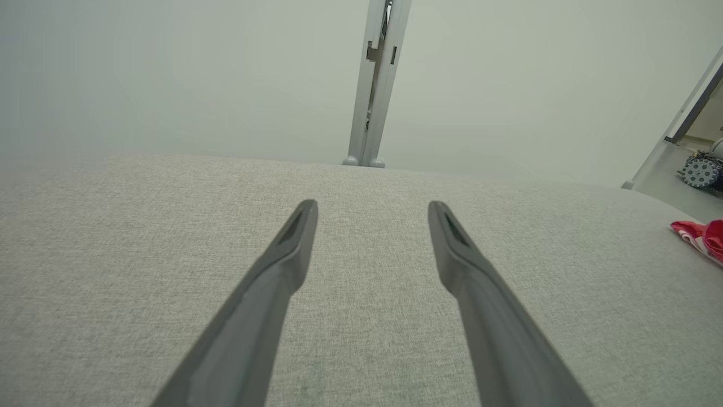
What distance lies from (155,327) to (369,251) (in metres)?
0.147

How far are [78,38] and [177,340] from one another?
2.143 ft

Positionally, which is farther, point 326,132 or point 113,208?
point 326,132

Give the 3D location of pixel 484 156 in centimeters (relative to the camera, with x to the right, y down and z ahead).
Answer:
(34.6, -10.3, 77.3)

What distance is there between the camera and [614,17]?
0.620m

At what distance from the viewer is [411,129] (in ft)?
2.259

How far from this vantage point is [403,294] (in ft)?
0.641

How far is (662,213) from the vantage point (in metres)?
0.416

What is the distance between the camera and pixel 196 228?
22.0cm

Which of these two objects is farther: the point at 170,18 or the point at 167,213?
the point at 170,18

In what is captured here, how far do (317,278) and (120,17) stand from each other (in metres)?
0.624

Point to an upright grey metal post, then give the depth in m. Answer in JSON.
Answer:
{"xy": [375, 85], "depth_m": 0.622}

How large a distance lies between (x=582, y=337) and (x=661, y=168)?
1.209 meters

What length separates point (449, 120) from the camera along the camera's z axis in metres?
0.692

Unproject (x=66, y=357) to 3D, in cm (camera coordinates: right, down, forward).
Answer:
(-15.2, 8.5, 13.0)

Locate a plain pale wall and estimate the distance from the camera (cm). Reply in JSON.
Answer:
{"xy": [170, 74], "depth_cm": 53.8}

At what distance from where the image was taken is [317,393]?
13.7cm

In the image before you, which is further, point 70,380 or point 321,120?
point 321,120

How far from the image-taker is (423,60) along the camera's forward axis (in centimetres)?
60.2
